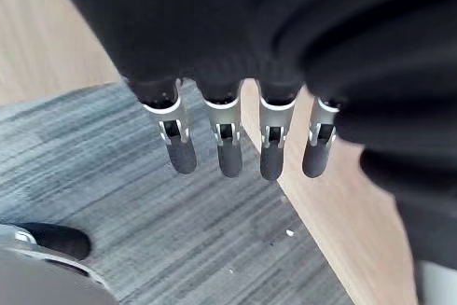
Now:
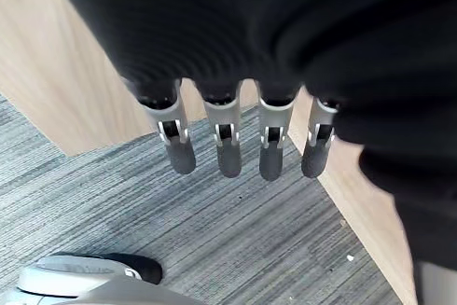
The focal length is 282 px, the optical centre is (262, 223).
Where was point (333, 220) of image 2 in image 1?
[274, 196]
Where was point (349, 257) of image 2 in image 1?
[289, 232]
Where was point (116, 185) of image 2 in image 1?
[34, 147]
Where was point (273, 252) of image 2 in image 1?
[214, 225]
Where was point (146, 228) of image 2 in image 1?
[72, 197]
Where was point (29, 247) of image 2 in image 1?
out of view
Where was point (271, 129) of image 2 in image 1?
on the gripper
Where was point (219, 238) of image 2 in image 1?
[156, 210]
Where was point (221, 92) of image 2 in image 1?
on the gripper
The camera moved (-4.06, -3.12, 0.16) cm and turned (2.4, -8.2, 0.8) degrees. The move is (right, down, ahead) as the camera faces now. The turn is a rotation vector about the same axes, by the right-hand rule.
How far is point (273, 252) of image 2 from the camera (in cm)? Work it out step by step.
Match in image 1: (214, 225)
Lens distortion: small
Without the rotation = (214, 225) rotated by (-2.4, 8.2, -0.8) degrees = (255, 237)
Parallax in x = 255 − 273 = -18 px
Pixels from centre = 255 − 262 = -7 px
Depth = (focal length × move right − pixels from centre × move ahead) / parallax = (282 × (-4.06) − (-7) × 0.16) / (-18) = (-1144.92 − (-1.12)) / (-18) = -1143.8 / (-18) = 63.5 cm
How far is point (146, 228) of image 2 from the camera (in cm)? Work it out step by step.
Match in image 1: (72, 197)
Lens distortion: small
Without the rotation = (72, 197) rotated by (-2.4, 8.2, -0.8) degrees = (126, 213)
Parallax in x = 126 − 146 = -20 px
Pixels from centre = 126 − 262 = -136 px
Depth = (focal length × move right − pixels from centre × move ahead) / parallax = (282 × (-4.06) − (-136) × 0.16) / (-20) = (-1144.92 − (-21.76)) / (-20) = -1123.16 / (-20) = 56.2 cm
